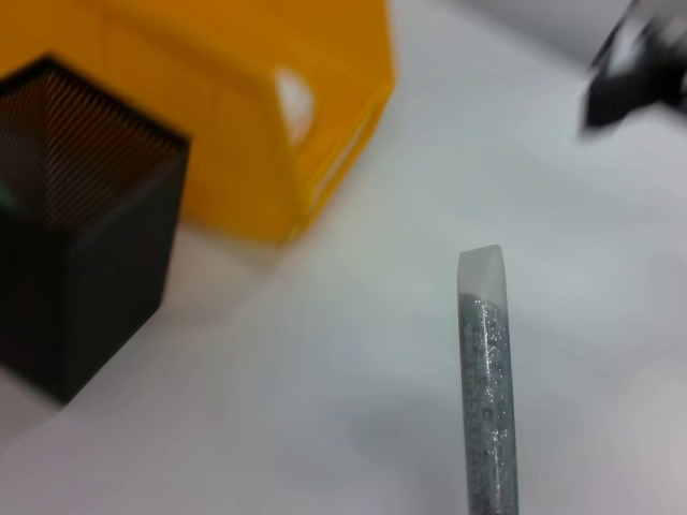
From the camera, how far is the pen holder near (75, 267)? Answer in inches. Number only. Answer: 8.9
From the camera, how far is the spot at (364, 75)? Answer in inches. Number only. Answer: 16.4
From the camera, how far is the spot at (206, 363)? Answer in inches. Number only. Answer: 12.8
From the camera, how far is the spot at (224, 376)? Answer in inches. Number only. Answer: 12.7
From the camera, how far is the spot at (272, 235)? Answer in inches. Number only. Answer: 14.4
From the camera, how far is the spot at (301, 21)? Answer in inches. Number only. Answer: 16.2
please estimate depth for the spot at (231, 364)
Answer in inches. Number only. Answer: 12.9
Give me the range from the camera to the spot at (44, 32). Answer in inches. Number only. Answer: 12.9
